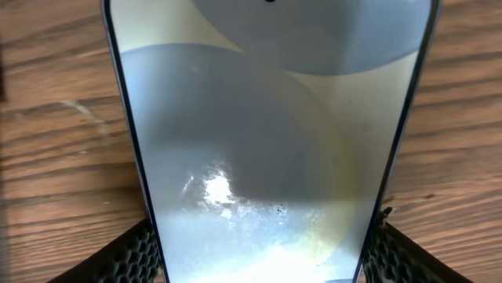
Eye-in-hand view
1. Could you tell me the side and height adjustment to line the gripper up with the phone?
Right 0.5 cm, up 5.7 cm
